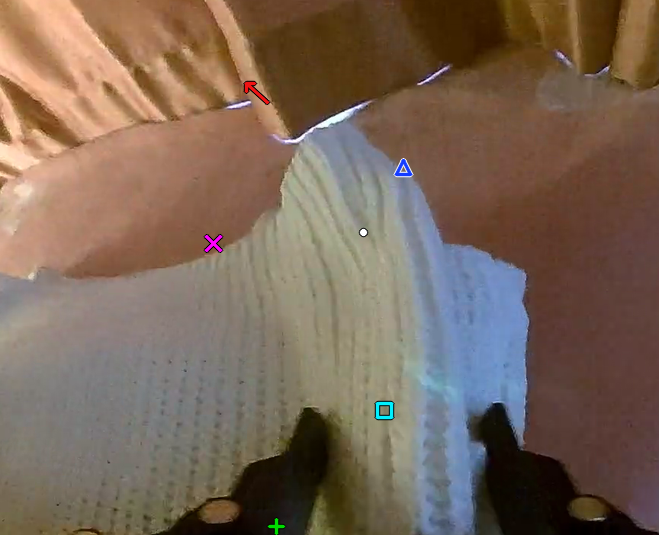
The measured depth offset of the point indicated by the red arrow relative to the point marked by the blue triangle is 4.4 cm.
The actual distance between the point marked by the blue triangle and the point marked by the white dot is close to 11.1 cm.
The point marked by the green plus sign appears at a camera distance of 7.4 cm.
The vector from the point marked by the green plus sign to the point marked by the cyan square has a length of 4.1 cm.
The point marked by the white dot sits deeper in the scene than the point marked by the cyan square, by 4.2 cm.
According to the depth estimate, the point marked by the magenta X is 26.8 cm from the camera.
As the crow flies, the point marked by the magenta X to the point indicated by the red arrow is 10.9 cm.
